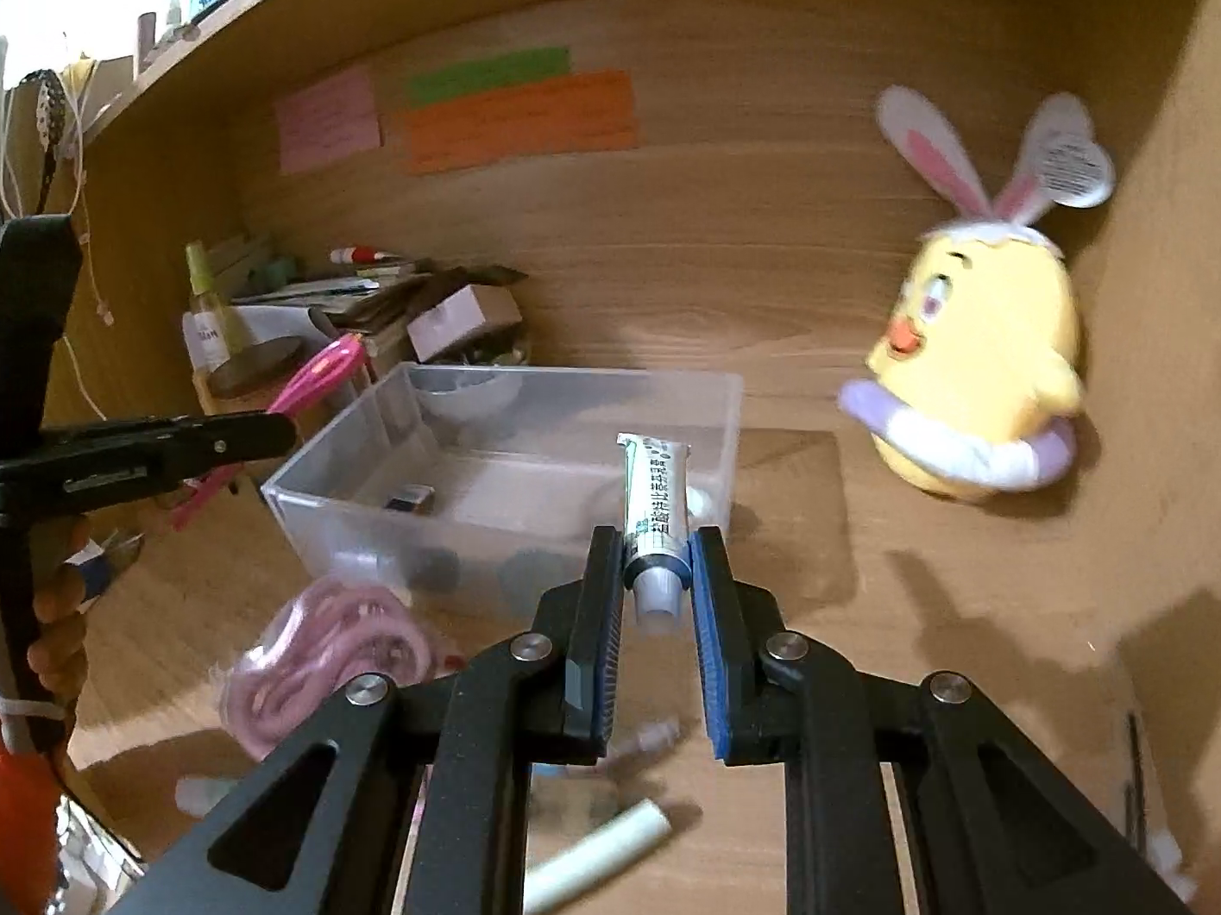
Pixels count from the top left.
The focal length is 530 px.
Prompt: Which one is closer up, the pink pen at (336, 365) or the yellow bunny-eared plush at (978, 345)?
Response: The pink pen

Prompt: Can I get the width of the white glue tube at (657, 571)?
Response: 1.5 cm

